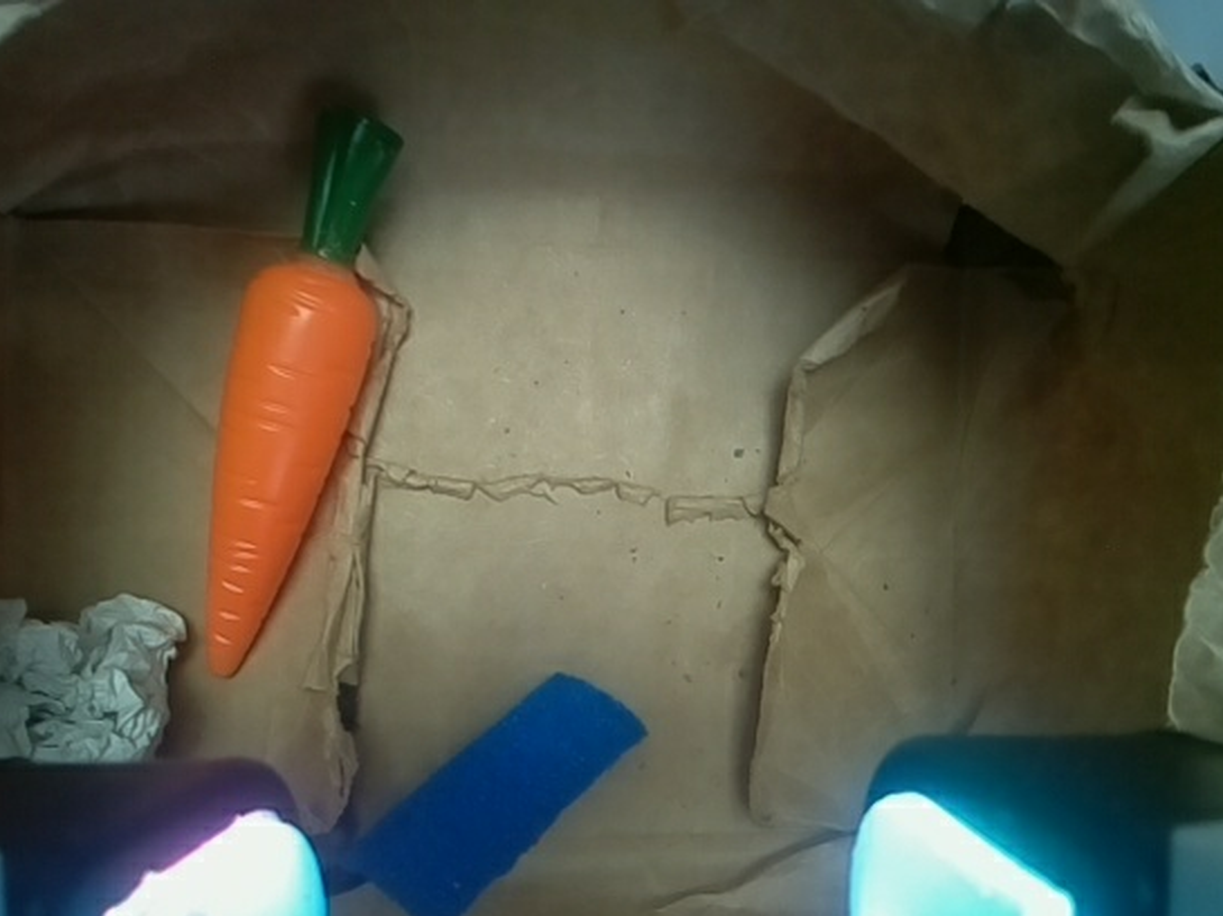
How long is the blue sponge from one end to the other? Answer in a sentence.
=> The longest measurement of the blue sponge is around 6.7 cm.
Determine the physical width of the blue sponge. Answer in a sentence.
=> The true width of the blue sponge is 2.7 cm.
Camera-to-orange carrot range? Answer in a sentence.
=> The image puts the orange carrot at a depth of 15.5 cm.
